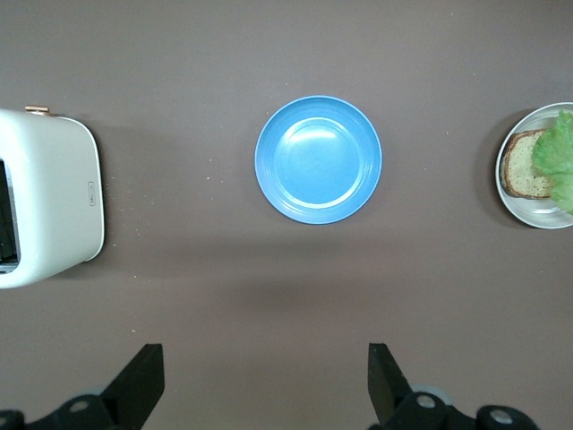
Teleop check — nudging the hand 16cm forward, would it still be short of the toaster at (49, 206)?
yes
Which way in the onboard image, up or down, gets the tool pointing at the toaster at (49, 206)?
Up, as the camera sees it.
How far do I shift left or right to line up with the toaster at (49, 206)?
Estimate: 29.6cm to the left.
